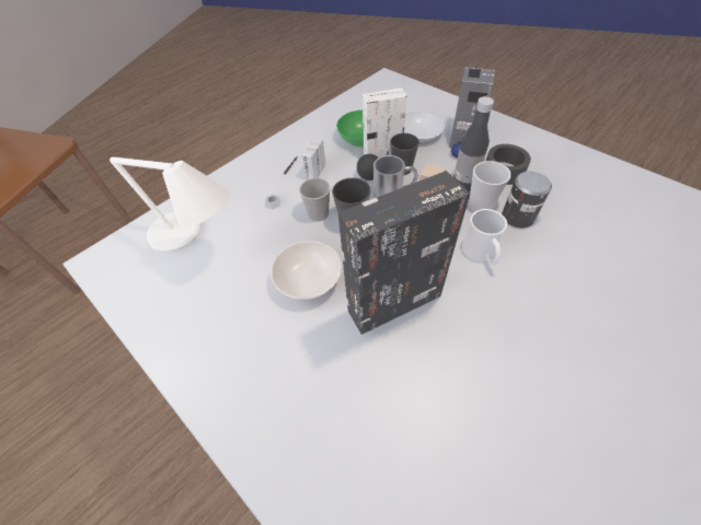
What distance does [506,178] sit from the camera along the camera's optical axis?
825 mm

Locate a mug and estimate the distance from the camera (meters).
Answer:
(481,242), 0.756 meters

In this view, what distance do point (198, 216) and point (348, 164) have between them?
47.8 centimetres

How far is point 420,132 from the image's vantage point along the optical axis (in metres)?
1.08

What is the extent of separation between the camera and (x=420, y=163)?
100.6 centimetres

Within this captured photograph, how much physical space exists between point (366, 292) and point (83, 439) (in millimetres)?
1189

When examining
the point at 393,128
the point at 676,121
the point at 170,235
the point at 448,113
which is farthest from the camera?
the point at 676,121

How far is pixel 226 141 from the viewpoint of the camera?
83.90 inches

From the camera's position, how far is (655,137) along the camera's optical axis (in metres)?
1.99

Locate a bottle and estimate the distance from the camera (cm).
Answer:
(473, 143), 81.3 cm

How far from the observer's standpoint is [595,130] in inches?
80.44

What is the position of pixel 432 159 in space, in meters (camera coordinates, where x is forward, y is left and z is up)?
(1.015, -0.221, 0.281)

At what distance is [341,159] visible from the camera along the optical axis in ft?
3.38

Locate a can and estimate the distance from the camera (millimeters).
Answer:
(526,199), 784 millimeters

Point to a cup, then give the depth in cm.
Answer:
[404,143], 96.6 cm

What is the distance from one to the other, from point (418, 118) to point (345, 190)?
0.42 m

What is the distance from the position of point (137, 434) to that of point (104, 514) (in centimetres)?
21.5

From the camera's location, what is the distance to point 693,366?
650 millimetres

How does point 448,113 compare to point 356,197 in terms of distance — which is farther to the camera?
point 448,113

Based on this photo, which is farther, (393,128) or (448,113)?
(448,113)

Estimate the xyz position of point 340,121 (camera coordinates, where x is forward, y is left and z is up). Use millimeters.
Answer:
(1065, 30, 401)
